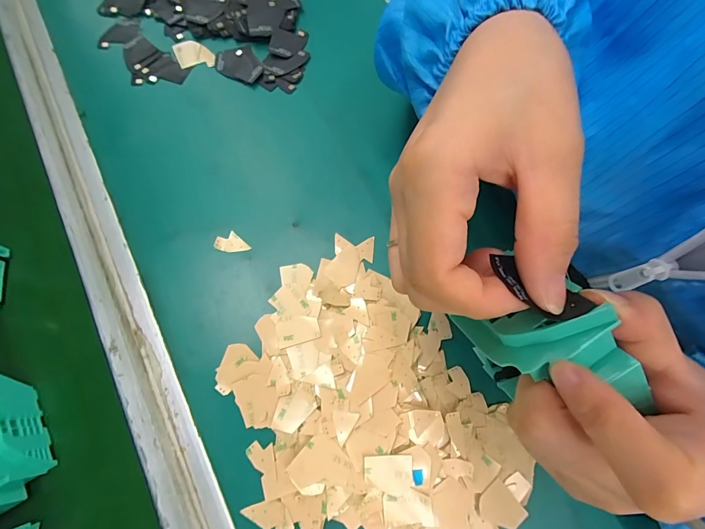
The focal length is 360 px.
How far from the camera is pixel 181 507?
22.3 cm

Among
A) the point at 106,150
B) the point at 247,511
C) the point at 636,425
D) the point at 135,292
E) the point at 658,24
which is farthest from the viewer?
the point at 106,150

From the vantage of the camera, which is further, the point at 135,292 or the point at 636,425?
the point at 135,292

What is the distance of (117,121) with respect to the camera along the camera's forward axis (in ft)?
1.024

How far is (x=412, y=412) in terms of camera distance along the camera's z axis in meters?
0.232

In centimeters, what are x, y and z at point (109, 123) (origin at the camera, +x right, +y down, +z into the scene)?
(-20.7, -12.0, 31.0)

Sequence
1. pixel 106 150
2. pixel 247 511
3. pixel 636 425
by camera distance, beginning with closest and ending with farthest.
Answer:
1. pixel 636 425
2. pixel 247 511
3. pixel 106 150

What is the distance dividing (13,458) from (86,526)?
0.207 ft

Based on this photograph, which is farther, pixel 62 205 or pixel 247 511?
pixel 62 205

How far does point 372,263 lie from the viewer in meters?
0.276

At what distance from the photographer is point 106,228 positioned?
280 mm

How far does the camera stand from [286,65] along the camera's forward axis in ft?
1.082

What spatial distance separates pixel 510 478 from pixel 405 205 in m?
0.202

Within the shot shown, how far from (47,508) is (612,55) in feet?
1.341

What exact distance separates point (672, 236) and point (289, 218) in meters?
0.231

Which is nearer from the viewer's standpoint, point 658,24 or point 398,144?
point 658,24

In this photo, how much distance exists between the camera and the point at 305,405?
23.4 cm

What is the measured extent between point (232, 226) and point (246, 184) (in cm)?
3.9

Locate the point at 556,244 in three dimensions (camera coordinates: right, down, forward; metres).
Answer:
(0.069, -0.007, 0.123)

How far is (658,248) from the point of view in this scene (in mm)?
177

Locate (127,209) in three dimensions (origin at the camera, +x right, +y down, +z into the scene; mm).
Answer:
(-177, -43, 286)

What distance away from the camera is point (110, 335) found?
25.4cm

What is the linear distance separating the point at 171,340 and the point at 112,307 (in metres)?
0.049
